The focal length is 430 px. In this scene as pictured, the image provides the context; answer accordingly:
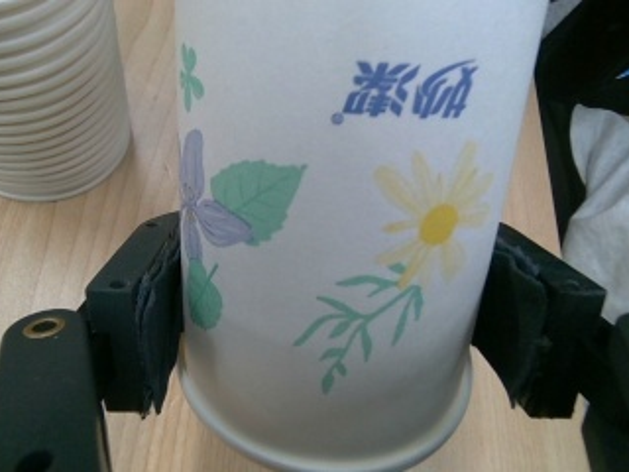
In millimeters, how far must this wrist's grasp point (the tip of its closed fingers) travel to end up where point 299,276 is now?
51

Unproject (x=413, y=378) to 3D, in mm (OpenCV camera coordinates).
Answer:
(17, 24, 74)

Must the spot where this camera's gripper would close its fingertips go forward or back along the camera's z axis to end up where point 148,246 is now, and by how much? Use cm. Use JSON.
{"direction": "back", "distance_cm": 3.2}

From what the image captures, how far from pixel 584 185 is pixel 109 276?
0.30 meters

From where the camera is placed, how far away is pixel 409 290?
66mm

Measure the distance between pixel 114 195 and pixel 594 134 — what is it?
0.30 metres

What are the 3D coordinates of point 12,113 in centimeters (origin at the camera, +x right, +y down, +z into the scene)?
(-9.0, -3.7, 11.9)

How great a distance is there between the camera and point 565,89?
341mm

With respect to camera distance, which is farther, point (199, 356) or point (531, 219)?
point (531, 219)

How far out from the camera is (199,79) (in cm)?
5.8

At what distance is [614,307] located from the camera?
22.2 cm

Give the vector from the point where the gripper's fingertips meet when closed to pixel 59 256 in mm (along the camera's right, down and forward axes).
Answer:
(-101, 1, 48)

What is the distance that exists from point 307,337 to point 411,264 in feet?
0.06

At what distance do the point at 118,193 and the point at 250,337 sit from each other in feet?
0.45

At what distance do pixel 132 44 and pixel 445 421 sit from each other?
21.6 centimetres

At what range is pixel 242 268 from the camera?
0.213 feet

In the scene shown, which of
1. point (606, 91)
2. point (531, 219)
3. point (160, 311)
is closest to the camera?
point (160, 311)

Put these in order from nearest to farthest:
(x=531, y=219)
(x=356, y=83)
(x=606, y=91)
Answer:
(x=356, y=83), (x=531, y=219), (x=606, y=91)

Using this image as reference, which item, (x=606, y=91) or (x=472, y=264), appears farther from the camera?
(x=606, y=91)

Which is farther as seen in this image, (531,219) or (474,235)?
(531,219)

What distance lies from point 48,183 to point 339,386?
146 mm

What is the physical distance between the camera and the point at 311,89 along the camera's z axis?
5.2 centimetres

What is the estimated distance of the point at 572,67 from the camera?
1.107 ft

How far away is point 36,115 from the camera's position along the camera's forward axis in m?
0.12

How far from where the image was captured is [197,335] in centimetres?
7.8

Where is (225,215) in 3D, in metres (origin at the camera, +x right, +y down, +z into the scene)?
(-0.013, -0.003, 0.063)

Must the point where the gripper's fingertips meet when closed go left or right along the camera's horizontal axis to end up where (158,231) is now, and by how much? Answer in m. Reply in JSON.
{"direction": "left", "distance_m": 0.033}
